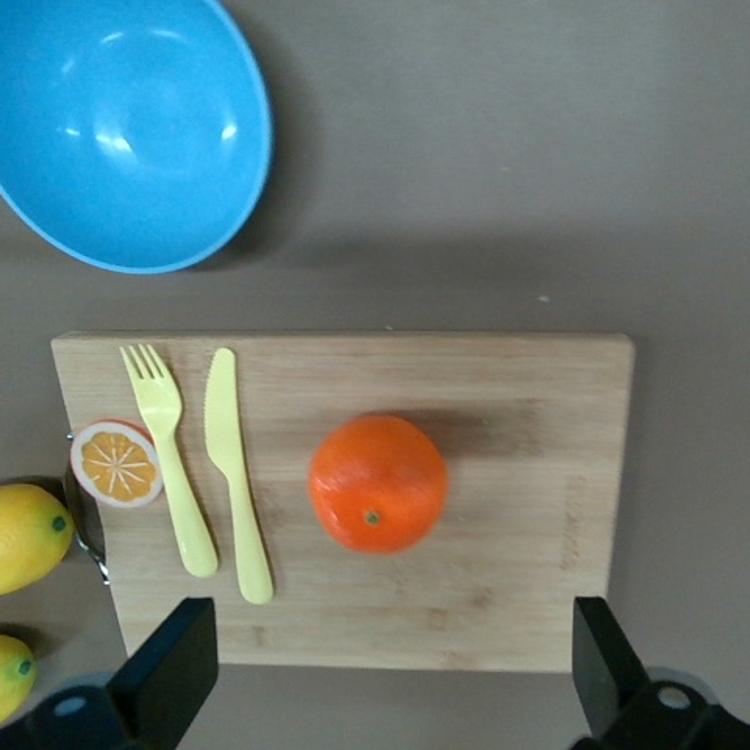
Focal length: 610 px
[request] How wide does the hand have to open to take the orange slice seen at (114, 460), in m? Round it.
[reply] 0.05 m
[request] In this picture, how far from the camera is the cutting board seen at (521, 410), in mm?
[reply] 347 mm
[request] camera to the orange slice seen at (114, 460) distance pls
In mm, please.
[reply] 363 mm
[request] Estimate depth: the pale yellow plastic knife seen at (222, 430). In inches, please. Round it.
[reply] 14 in
